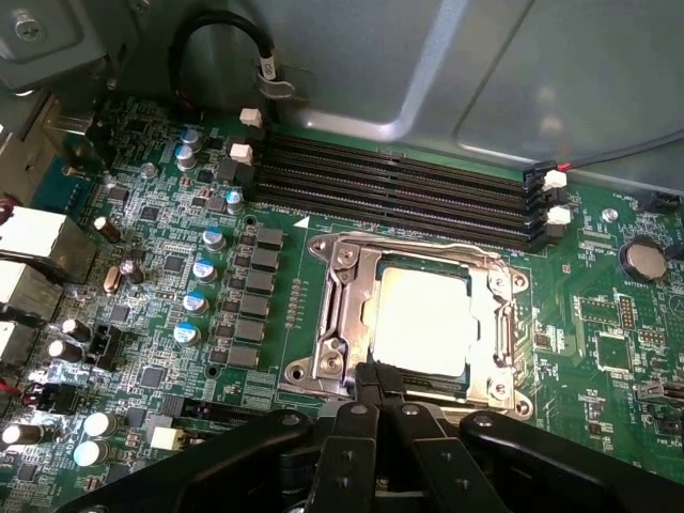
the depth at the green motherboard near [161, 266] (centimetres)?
approximately 17.4 centimetres
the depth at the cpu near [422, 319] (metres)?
approximately 0.173 metres
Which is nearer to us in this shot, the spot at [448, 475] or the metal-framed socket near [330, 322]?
the spot at [448, 475]
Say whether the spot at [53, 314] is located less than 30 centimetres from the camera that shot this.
yes
